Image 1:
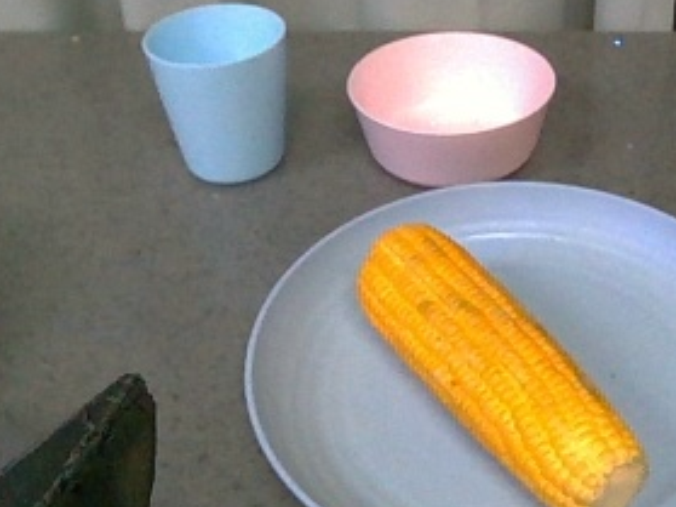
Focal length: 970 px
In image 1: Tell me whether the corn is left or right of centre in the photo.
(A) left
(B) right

(B) right

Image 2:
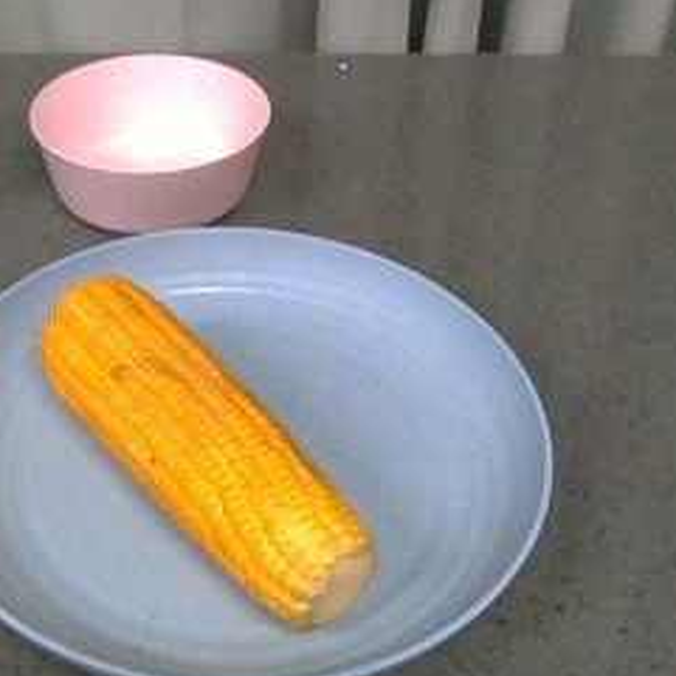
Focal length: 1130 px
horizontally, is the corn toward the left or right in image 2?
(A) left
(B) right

(A) left

